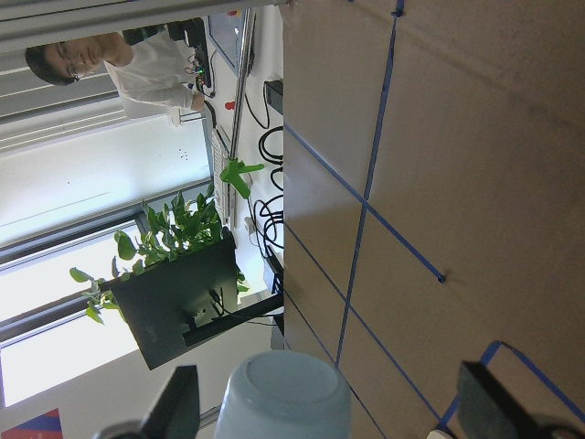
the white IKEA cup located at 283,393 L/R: left
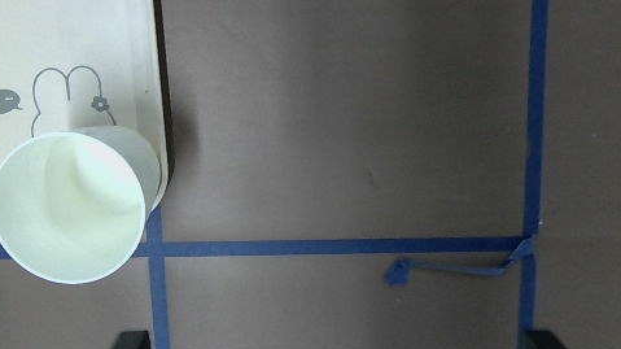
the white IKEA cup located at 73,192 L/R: left
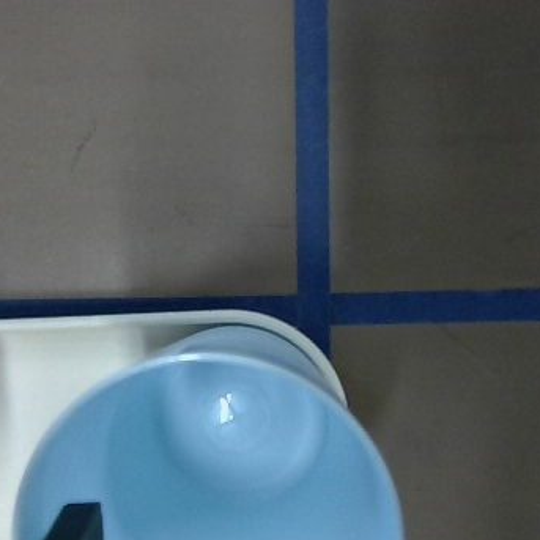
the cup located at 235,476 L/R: left
